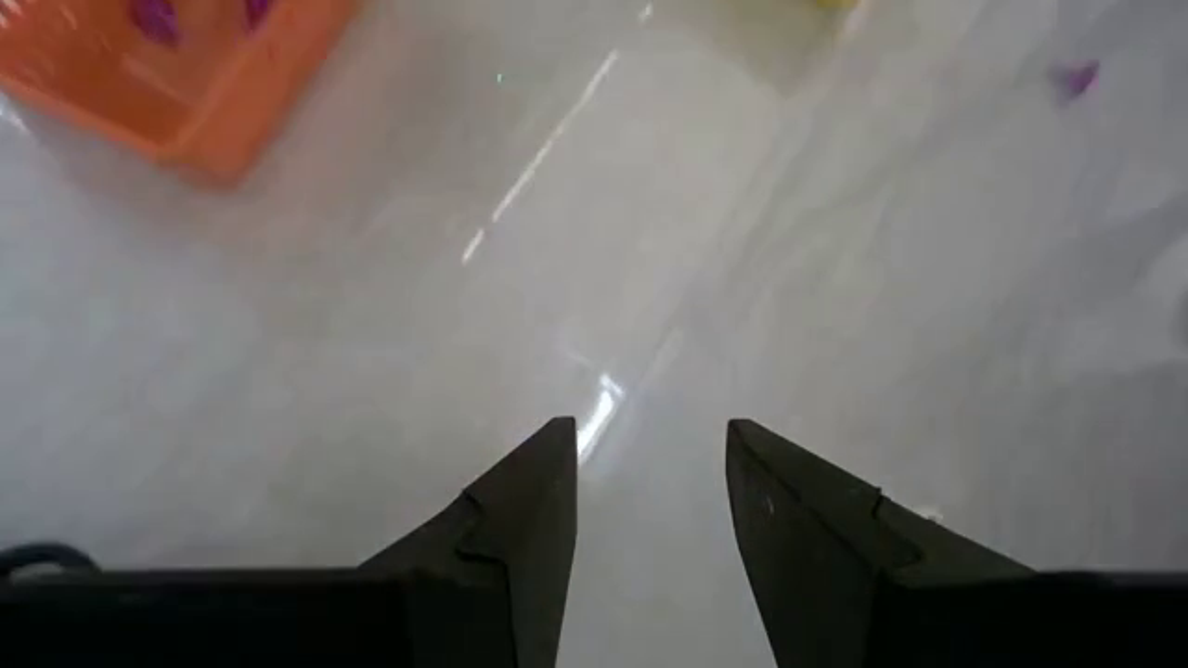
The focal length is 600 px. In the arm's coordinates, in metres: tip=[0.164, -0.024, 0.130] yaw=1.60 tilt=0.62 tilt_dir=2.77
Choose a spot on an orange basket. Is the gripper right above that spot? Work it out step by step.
Orange basket: pixel (97, 62)
Going straight down, the gripper lands at: (534, 460)
Offset right in the picture ≈ -0.170 m
Offset up in the picture ≈ 0.147 m
Picture right, in the arm's axes = (cos(yaw), sin(yaw)) = (cos(1.60), sin(1.60)) = (-0.029, 1.000)
Picture up, in the arm's axes = (-sin(yaw), cos(yaw)) = (-1.000, -0.029)
Move = offset right * picture right + offset up * picture up = -0.170 * (-0.029, 1.000) + 0.147 * (-1.000, -0.029) = (-0.142, -0.174) m
Goal = tip + move = (0.164, -0.024) + (-0.142, -0.174) = (0.022, -0.198) m
Distance to move = sqrt((-0.142)^2 + (-0.174)^2) = 0.225 m
Lined up (within 0.02 m)? 0.225 >= 0.02, so no
